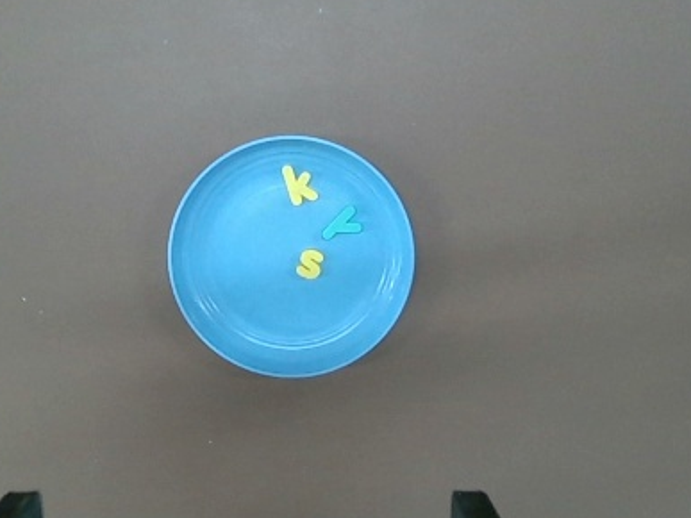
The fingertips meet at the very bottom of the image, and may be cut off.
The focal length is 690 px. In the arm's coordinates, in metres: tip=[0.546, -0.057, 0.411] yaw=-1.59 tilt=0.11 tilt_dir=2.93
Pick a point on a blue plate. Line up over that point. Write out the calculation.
Blue plate: at (290, 238)
Where the gripper would land: (290, 224)
Error right in the image ≈ -0.001 m
Error up in the image ≈ -0.012 m
Image right, in the arm's axes = (cos(yaw), sin(yaw)) = (cos(-1.59), sin(-1.59)) = (-0.019, -1.000)
Image up, in the arm's axes = (-sin(yaw), cos(yaw)) = (1.000, -0.019)
Move = error right × image right + error up × image up = -0.001 × (-0.019, -1.000) + (-0.012) × (1.000, -0.019) = (-0.012, 0.001) m
New position = tip + move = (0.546, -0.057) + (-0.012, 0.001) = (0.534, -0.056) m
Length of the move = √((-0.012)² + 0.001²) = 0.012 m
Lined up before the move (within 0.02 m)? 0.012 < 0.02, so yes
